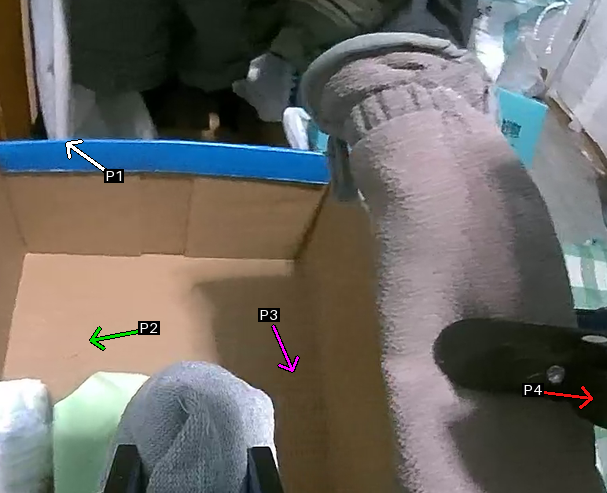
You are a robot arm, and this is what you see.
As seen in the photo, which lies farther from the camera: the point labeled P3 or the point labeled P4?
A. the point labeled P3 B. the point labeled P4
A.
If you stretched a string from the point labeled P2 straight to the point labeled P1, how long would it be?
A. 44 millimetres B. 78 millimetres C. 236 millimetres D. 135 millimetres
D.
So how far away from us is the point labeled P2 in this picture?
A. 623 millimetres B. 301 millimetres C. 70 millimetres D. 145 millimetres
B.
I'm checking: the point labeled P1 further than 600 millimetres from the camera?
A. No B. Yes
A.
